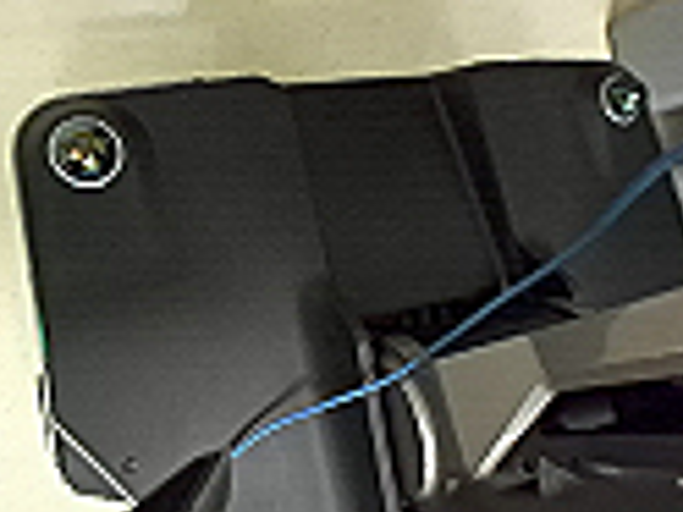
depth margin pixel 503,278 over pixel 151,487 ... 14.5 centimeters
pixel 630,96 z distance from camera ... 56.4 centimeters
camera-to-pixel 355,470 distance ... 37.4 centimeters
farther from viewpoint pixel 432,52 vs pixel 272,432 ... pixel 432,52
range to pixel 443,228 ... 49.9 centimeters
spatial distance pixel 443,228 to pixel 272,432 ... 25.3 centimeters
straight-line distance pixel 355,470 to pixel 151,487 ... 15.0 centimeters
